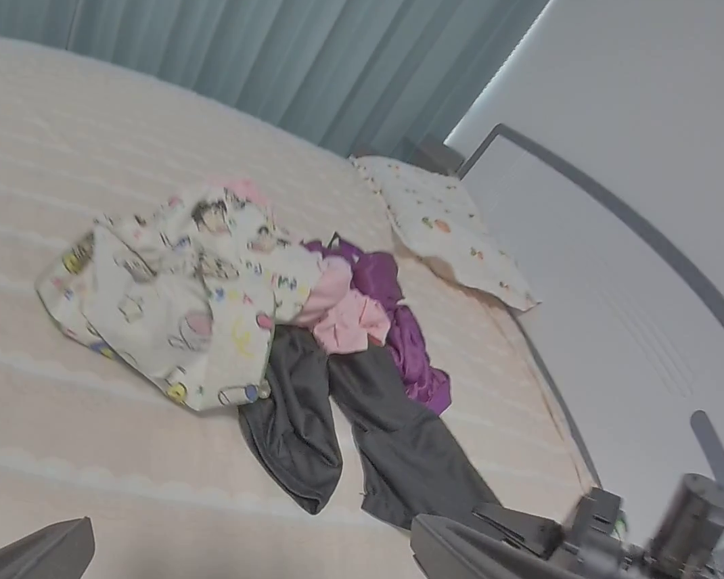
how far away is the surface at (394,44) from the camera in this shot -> 1.417 metres
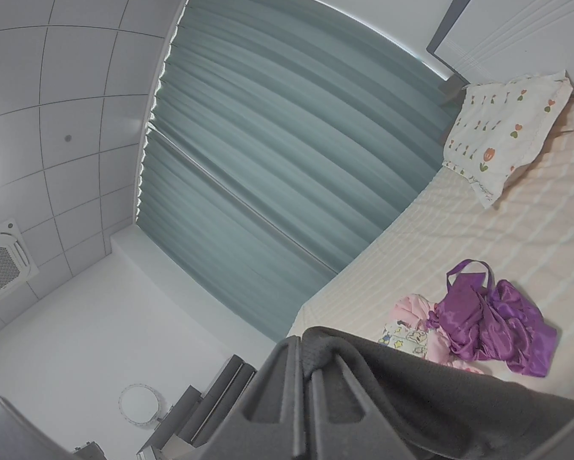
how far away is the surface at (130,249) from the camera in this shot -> 2.789 metres
